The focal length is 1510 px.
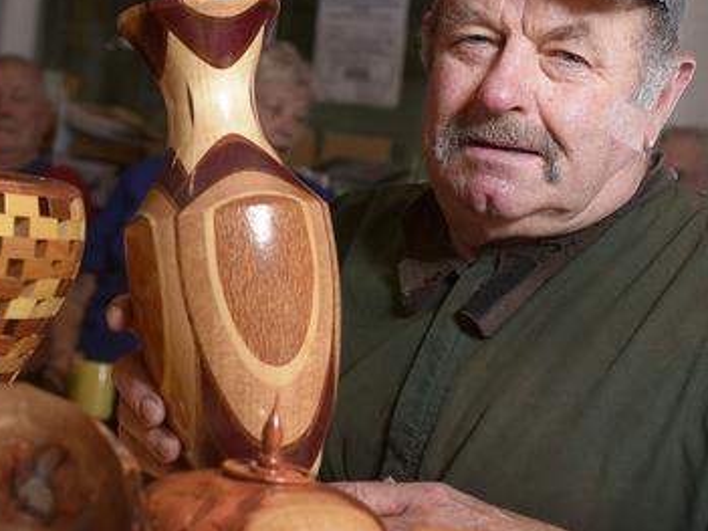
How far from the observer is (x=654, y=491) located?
5.05ft

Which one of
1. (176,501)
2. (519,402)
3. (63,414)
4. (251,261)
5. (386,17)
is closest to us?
(63,414)

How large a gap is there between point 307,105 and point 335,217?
2536mm

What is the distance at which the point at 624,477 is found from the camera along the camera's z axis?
1.53 meters

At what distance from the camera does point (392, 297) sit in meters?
1.76

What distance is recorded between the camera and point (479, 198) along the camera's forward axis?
5.36 ft

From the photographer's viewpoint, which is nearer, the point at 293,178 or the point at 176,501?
the point at 176,501

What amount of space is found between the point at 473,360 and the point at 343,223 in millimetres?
389

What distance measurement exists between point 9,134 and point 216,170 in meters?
3.87

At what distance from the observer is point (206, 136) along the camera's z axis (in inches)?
40.4

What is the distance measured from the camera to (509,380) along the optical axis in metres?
1.60

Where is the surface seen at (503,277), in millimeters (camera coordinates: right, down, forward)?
(162, 14, 1660)

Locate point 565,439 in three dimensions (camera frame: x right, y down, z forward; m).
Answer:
(0.22, 0.18, 1.55)

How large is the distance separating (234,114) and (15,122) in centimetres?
384

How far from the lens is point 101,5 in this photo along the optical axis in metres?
5.30

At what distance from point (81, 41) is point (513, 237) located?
12.8ft

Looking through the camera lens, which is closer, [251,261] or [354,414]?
[251,261]

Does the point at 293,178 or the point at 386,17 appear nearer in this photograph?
the point at 293,178

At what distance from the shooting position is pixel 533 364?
160 centimetres

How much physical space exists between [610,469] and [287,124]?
2.97 meters

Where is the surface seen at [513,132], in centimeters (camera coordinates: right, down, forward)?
(17, -14, 161)

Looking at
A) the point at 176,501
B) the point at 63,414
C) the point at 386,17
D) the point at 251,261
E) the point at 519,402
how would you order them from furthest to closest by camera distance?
the point at 386,17 → the point at 519,402 → the point at 251,261 → the point at 176,501 → the point at 63,414

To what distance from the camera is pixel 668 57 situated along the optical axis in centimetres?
169
